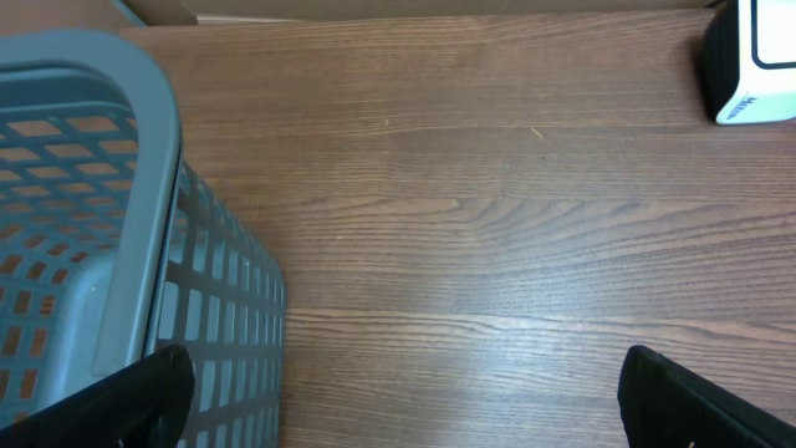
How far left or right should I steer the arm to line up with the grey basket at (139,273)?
Left: 9.6 cm.

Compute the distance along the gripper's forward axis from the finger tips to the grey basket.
5.5 cm.

